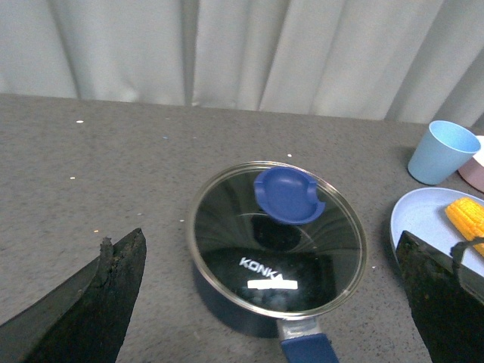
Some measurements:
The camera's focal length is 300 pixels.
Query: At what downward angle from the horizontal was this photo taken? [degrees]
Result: 45
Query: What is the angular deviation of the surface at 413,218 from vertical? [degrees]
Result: 78
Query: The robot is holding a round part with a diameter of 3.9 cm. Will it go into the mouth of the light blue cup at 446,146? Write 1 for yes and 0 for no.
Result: 1
